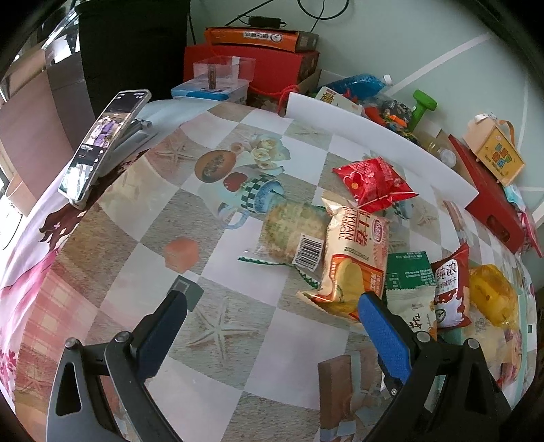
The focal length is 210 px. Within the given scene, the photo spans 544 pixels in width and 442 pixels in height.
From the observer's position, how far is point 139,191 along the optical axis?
0.16m

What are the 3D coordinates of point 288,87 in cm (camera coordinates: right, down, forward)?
(3.3, -27.3, 31.9)

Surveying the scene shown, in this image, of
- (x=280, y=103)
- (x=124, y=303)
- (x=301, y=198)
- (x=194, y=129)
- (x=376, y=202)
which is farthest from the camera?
(x=280, y=103)

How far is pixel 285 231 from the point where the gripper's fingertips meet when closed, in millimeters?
48

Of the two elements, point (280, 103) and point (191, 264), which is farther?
point (280, 103)

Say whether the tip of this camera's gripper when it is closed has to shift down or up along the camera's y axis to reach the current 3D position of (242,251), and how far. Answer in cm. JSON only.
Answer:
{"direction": "up", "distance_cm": 2.1}

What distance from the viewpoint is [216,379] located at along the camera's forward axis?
0.11 meters

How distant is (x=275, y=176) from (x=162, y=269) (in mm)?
143

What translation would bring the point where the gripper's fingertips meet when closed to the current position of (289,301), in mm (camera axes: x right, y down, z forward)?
(14, 16, 21)

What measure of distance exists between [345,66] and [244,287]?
0.63m

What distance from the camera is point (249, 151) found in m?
0.23

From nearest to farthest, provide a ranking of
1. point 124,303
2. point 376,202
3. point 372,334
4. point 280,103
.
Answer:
point 372,334 → point 124,303 → point 376,202 → point 280,103

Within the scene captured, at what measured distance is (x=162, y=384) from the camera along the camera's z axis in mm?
105

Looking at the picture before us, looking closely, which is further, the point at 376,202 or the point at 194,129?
the point at 194,129

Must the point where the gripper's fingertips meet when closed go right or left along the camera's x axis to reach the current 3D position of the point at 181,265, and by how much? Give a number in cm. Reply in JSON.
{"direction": "left", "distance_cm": 7.1}

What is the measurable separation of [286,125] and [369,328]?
10.52 inches

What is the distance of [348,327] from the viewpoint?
14.6 centimetres

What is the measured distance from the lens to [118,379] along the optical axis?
4.1 centimetres

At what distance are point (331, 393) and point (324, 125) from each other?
0.35 m

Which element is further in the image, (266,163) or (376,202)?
(266,163)

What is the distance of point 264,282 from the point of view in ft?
0.52

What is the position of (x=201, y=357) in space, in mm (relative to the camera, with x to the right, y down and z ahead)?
(-48, 85, 121)

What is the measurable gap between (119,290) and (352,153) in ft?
1.00

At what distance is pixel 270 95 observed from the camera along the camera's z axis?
385mm

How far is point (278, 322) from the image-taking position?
0.467 ft

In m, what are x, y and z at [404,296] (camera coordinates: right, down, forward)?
(0.108, 0.051, 0.139)

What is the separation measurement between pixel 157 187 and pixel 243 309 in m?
0.14
